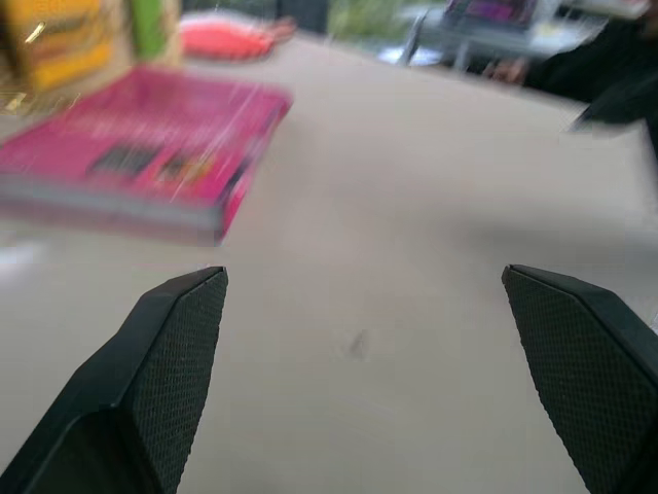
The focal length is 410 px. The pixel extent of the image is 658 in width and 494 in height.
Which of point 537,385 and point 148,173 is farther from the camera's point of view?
point 148,173

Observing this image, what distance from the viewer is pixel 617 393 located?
0.206 feet

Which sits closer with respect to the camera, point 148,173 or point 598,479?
point 598,479

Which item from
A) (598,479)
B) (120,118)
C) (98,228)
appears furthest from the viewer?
(120,118)

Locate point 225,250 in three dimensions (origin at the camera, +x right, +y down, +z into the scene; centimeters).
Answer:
(-6.1, 0.1, 23.8)

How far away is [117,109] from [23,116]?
0.089m

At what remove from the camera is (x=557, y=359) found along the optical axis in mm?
79

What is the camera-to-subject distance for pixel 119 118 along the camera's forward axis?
0.294 meters

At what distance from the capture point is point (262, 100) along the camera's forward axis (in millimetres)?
364

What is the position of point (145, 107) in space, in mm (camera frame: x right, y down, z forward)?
(-144, -111, 315)

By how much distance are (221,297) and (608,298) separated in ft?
0.264

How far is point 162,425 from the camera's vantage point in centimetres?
6.3

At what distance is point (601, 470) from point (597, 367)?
1.6cm

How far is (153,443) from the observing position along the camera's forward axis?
60 millimetres

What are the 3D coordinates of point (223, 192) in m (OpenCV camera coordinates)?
(-0.061, -0.032, 0.235)

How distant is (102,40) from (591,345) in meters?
0.456

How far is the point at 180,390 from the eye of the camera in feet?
0.232

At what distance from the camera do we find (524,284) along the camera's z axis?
3.67 inches

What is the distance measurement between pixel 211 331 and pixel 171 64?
46.1cm

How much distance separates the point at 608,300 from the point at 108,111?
13.12 inches

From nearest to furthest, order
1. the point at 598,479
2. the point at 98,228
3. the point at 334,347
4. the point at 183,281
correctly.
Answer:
the point at 598,479, the point at 183,281, the point at 334,347, the point at 98,228

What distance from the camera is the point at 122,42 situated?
1.317ft

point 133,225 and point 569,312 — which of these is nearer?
point 569,312
